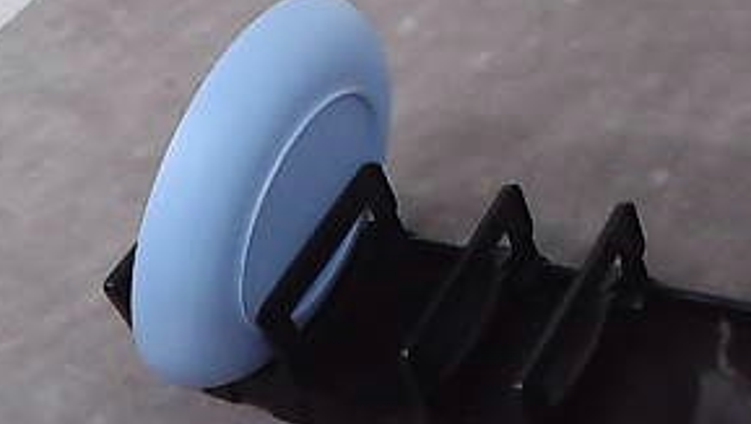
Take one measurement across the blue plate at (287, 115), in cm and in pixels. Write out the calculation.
Physical size ≈ 18.5 cm
Edge pixels: (149, 366), (357, 11)
Size in the image = √((357 - 149)² + (366 - 11)²) = 411 px
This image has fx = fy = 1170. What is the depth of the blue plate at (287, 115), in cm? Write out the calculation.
Depth = focal length × physical size / size in the image = 1170 × 18.5 / 411 = 52.7 cm
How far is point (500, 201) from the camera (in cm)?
53.4
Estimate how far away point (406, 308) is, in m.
0.59
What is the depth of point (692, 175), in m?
0.60
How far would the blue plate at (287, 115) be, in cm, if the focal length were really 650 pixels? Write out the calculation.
Depth = focal length × physical size / size in the image = 650 × 18.5 / 411 = 29.3 cm
